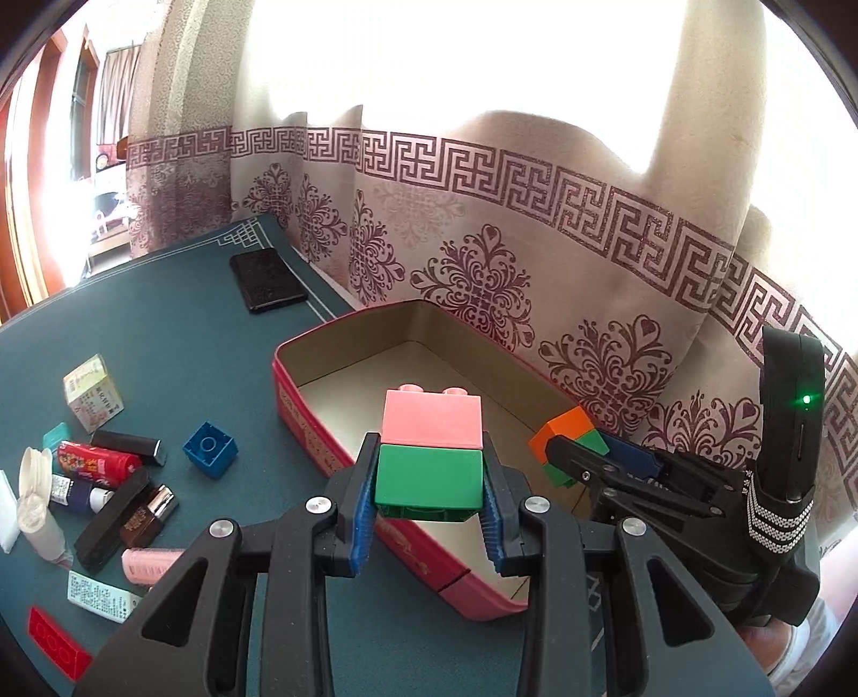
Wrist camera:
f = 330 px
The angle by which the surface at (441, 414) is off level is 15°.
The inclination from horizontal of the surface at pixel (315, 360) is 90°.
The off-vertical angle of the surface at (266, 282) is 89°.
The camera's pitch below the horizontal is 38°.
